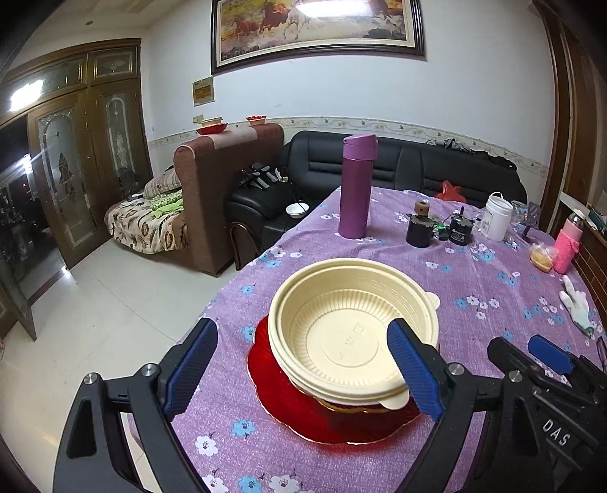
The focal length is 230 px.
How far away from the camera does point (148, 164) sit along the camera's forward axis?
251.3cm

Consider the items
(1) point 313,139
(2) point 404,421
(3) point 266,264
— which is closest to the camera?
(2) point 404,421

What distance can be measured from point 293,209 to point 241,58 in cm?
161.0

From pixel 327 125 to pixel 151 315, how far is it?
6.231 feet

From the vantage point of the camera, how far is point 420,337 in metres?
0.173

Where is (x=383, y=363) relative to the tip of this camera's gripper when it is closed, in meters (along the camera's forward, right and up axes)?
(0.058, 0.074, -0.064)

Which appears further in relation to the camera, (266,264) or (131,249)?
(131,249)

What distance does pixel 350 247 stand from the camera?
454 mm

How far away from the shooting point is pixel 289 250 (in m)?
0.439

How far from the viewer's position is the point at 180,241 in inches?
55.35

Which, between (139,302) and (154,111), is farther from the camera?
(154,111)

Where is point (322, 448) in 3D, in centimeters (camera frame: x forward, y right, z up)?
(16.8, 1.9, -18.8)

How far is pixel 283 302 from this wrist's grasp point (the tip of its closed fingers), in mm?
72

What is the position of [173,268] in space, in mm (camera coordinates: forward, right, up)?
(1634, -1016, -102)

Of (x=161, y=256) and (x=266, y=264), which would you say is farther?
(x=161, y=256)

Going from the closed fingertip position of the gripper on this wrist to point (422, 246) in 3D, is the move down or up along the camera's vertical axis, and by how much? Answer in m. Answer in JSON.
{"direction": "up", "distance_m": 0.054}

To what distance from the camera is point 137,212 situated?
5.381 feet

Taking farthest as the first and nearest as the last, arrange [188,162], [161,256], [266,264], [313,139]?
[161,256] → [313,139] → [188,162] → [266,264]

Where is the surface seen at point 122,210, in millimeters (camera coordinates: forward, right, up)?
(1745, -1751, 439)

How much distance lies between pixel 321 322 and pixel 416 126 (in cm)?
175.5

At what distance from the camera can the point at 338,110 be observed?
155.7 cm

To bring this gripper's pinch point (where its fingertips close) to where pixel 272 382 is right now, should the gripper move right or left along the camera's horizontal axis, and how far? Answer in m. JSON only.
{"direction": "left", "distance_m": 0.031}

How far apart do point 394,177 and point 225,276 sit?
1.332 meters

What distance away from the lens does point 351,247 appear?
0.454m

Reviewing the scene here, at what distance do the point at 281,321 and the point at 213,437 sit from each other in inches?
5.88

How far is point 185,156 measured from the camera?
106.8 centimetres

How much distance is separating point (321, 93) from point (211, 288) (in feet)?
5.502
